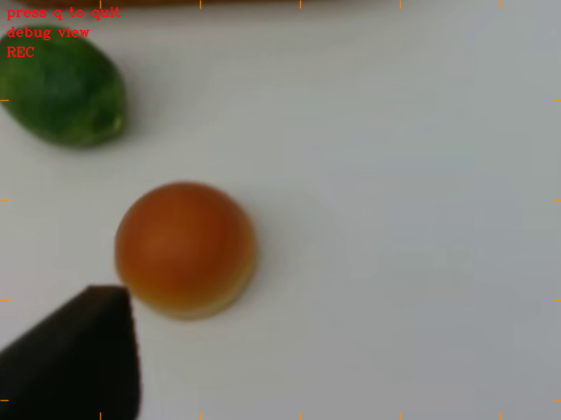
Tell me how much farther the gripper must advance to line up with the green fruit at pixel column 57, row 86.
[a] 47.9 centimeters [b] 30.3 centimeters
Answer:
b
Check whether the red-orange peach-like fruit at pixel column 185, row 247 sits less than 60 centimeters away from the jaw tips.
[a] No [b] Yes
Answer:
b
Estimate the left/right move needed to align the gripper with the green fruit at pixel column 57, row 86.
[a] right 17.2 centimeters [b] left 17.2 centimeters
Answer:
b
